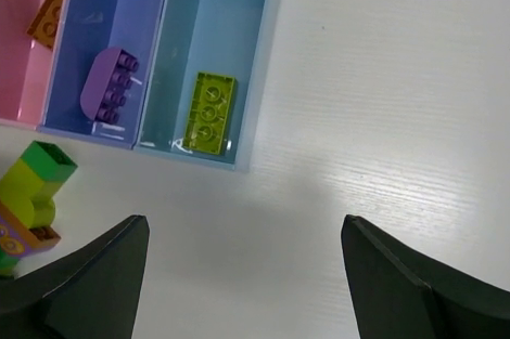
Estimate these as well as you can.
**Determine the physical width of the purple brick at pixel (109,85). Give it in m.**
0.037 metres

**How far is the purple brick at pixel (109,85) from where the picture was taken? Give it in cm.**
34.7 centimetres

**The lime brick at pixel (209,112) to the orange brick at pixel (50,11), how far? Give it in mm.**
174 millimetres

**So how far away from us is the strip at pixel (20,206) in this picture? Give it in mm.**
350 millimetres

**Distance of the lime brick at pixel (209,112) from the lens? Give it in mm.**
352 millimetres

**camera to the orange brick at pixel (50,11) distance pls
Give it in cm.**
37.7 centimetres

